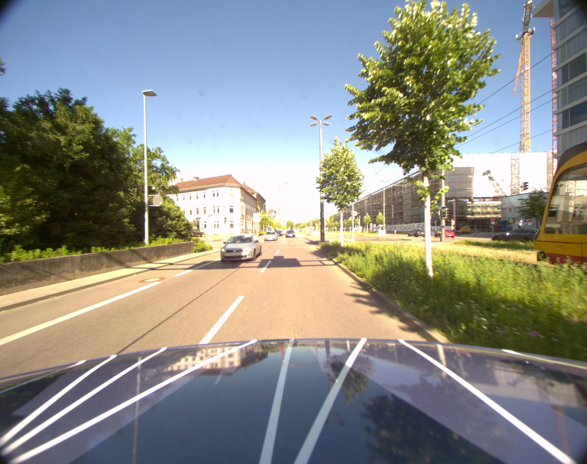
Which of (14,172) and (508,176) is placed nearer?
(14,172)

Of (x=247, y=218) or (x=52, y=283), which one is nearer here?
(x=52, y=283)

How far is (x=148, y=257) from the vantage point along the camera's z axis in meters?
10.5

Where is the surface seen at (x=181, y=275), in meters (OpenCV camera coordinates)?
(-4.55, 1.76, 8.60)

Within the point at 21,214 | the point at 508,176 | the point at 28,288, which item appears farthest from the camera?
the point at 508,176

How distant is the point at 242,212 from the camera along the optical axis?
2122 inches

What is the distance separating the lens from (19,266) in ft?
19.3

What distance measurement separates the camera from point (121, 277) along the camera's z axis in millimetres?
8053

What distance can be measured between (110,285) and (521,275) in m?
11.6

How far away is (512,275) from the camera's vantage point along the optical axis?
5.31 m

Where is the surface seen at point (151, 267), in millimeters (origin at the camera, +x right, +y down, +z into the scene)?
(-6835, 1702, 10210)

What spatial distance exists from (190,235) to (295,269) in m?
11.2

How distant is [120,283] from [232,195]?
4512 cm

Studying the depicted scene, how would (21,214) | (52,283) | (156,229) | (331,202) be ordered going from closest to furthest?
(52,283), (21,214), (156,229), (331,202)

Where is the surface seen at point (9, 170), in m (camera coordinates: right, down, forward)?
(-8.63, -1.86, 6.40)

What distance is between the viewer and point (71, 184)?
8.61 metres

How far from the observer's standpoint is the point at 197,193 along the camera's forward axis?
177 feet

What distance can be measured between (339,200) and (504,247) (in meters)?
8.98

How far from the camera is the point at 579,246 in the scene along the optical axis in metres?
4.76

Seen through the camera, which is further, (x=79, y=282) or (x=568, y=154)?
(x=79, y=282)

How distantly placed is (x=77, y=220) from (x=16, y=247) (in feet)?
9.63

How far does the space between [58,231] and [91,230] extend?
1.19 m

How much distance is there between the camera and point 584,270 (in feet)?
15.0
